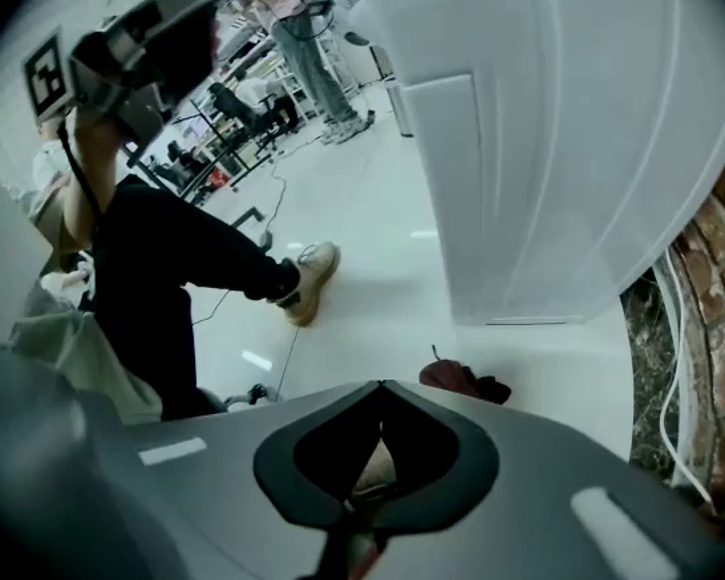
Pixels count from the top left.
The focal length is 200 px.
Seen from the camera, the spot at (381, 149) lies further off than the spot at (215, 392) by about 0.27 m.
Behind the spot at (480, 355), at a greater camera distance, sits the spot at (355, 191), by 0.43 m.
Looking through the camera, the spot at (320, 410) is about 0.07 m away.
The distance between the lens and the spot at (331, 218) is 0.76 m.
